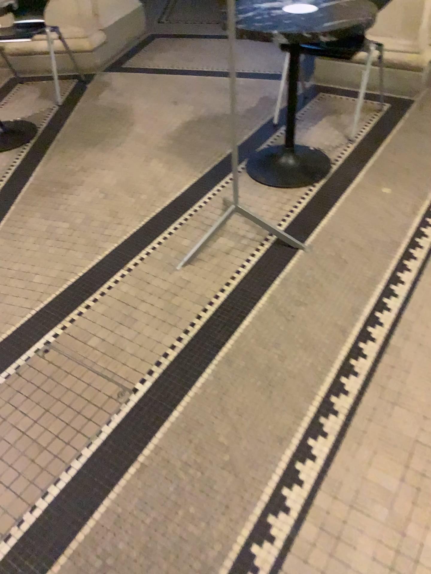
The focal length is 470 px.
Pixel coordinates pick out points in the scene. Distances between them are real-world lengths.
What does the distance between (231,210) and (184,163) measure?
57 cm

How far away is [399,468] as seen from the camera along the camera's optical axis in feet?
4.10

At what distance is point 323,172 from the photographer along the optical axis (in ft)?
7.83

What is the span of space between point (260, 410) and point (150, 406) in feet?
1.09

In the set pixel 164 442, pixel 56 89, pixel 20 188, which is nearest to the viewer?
pixel 164 442

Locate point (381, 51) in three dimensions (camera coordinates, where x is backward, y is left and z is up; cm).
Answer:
(-285, -100, 138)

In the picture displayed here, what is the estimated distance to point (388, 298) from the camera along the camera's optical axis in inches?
68.1

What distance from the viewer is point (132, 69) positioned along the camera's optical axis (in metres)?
3.77

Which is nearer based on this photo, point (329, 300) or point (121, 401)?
point (121, 401)

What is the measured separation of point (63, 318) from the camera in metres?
1.75

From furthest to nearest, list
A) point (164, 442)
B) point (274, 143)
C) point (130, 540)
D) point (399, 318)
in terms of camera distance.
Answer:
point (274, 143) → point (399, 318) → point (164, 442) → point (130, 540)

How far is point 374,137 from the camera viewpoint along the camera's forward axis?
8.77 ft

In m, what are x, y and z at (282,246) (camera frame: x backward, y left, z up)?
(-1.97, -0.28, 0.14)

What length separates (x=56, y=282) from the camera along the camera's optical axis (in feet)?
6.24

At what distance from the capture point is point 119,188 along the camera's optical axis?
7.87 feet

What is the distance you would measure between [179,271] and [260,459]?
85 cm

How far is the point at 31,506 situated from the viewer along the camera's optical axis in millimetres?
1233

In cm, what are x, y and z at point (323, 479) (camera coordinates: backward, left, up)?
(-124, -28, -52)

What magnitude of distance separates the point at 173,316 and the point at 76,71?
111 inches

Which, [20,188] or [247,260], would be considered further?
[20,188]

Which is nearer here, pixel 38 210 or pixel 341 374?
pixel 341 374

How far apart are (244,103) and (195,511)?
2614 millimetres

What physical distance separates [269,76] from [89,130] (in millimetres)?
1390
